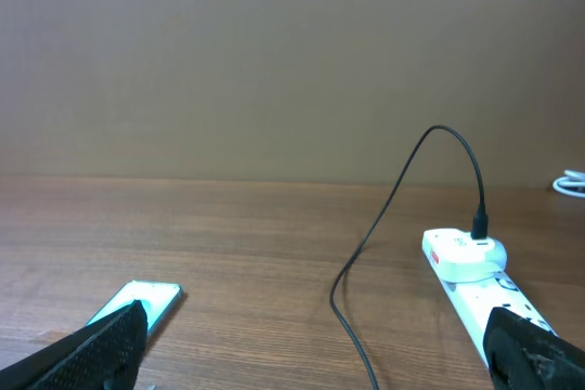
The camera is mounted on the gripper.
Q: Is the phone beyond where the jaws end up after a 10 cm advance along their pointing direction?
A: yep
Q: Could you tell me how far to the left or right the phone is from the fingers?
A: left 16.5 cm
